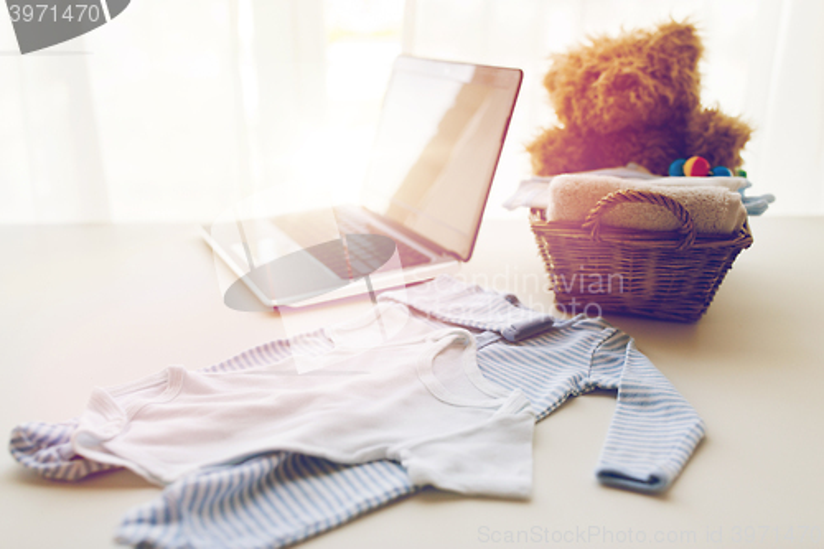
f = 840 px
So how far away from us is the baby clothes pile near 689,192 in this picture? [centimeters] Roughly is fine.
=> 74 cm
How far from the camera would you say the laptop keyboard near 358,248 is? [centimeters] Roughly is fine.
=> 92 cm
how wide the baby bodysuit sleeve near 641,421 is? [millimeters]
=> 64 mm
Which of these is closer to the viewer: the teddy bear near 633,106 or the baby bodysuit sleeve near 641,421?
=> The baby bodysuit sleeve
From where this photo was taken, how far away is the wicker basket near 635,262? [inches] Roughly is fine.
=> 30 in
